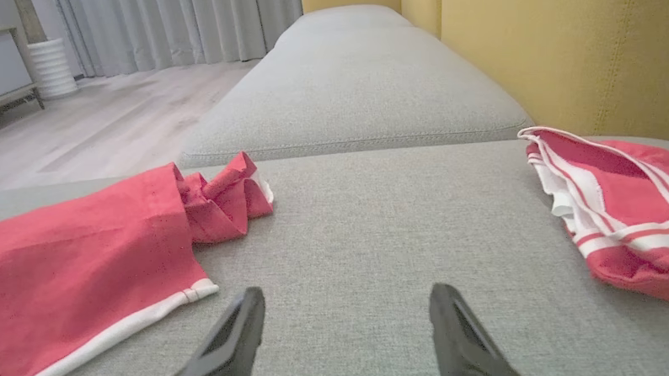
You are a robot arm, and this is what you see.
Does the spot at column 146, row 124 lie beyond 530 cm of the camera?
no
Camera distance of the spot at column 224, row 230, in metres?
0.275 m or so.
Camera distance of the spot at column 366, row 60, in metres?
0.949 m, roughly.
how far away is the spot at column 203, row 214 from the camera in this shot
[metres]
Around 0.270 m.
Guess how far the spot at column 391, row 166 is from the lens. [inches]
About 15.3 in from the camera.
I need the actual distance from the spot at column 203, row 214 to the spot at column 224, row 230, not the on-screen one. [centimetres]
That's roughly 1.7 cm.
